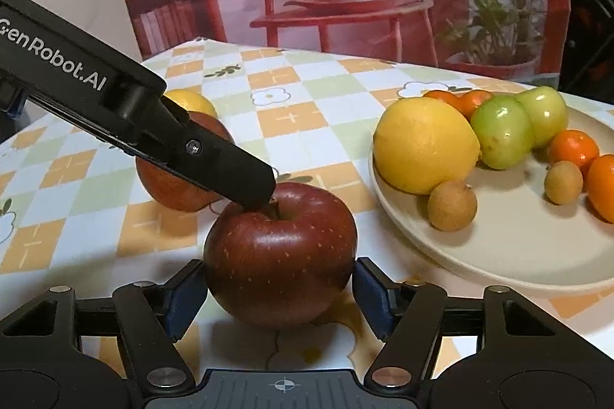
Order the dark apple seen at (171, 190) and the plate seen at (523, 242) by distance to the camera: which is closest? the plate
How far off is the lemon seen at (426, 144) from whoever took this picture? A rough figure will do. about 8 inches
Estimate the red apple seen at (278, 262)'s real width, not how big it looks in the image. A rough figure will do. about 2 inches
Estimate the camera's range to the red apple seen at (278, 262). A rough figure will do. about 5 inches
